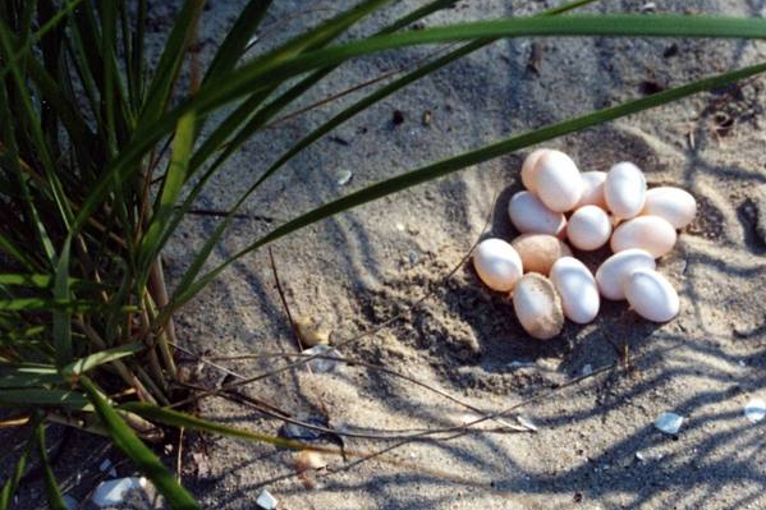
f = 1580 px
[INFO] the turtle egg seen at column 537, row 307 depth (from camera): 743 mm
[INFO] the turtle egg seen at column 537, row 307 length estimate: 32 mm
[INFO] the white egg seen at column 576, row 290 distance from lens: 753 mm
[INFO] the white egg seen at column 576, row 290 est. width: 19 mm
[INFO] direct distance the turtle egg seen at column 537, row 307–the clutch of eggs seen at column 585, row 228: 60 mm
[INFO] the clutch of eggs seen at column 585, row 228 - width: 111 mm
